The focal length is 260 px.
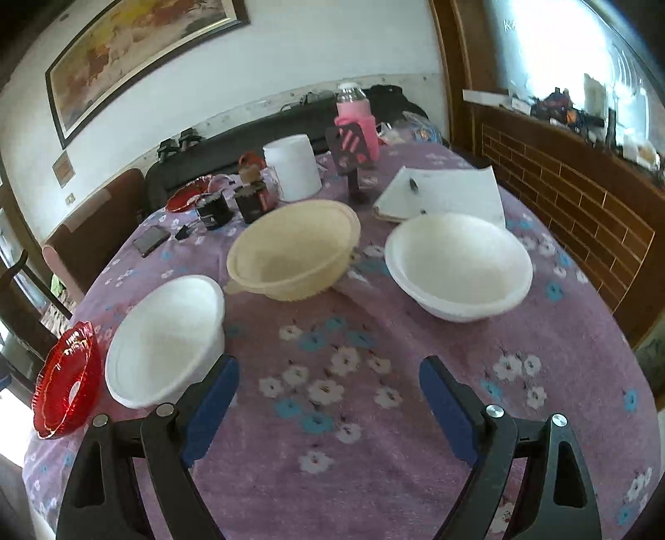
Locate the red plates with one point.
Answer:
[66, 386]

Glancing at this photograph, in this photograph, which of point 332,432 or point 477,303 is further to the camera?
point 477,303

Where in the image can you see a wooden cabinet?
[582,216]

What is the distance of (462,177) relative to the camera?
1.170ft

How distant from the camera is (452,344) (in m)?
0.186

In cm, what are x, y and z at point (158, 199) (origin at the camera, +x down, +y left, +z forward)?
(-57.8, 112.3, 133.8)

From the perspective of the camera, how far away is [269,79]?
3.847ft

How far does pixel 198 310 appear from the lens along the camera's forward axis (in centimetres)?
23.4

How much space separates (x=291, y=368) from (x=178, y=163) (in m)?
1.649

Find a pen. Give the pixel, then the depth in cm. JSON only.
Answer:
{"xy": [413, 185], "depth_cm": 36.8}

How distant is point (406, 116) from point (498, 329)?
119.7 centimetres

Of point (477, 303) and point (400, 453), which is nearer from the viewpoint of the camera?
point (400, 453)

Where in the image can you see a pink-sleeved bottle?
(357, 120)

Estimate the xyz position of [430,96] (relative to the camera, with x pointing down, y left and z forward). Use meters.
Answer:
(-1.292, -0.696, 1.276)

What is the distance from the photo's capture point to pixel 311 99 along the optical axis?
4.091ft

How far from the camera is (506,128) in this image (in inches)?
28.50

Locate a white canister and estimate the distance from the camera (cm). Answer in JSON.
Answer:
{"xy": [292, 168], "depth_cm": 39.0}

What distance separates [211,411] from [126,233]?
5.873 ft

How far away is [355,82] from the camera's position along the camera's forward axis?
1226 millimetres

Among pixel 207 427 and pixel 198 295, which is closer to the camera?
pixel 207 427

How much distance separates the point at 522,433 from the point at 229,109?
6.055ft

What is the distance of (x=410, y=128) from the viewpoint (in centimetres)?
97.4

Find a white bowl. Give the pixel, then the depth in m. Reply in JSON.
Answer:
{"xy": [166, 340], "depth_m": 0.232}
